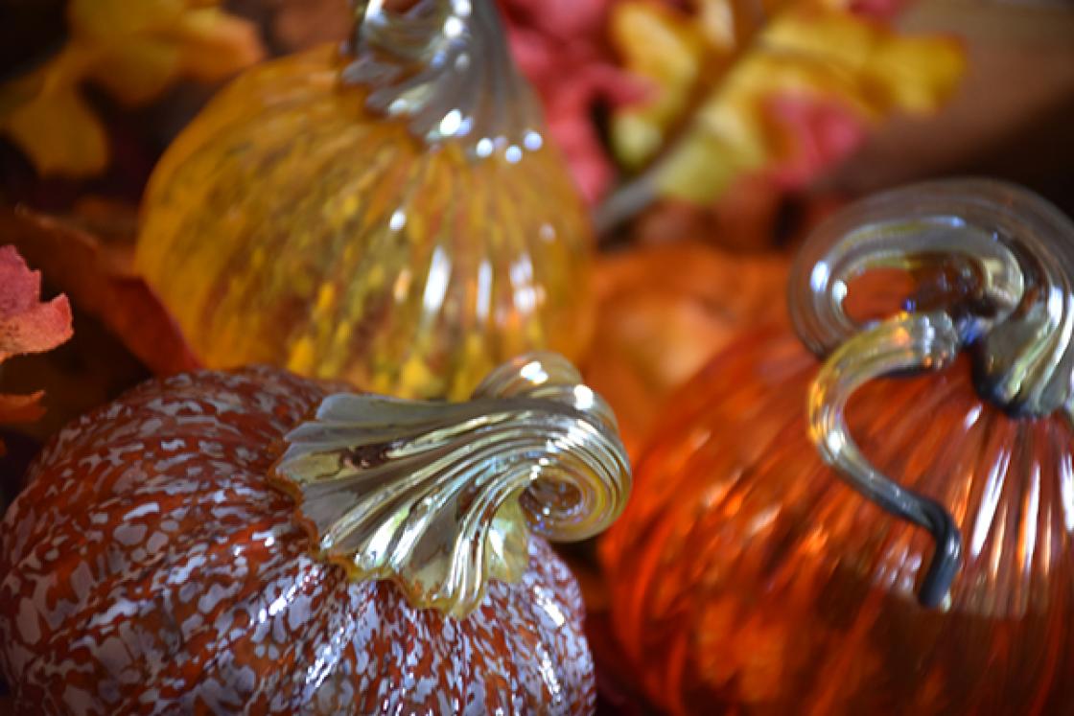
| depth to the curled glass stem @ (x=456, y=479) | 13.1 inches |
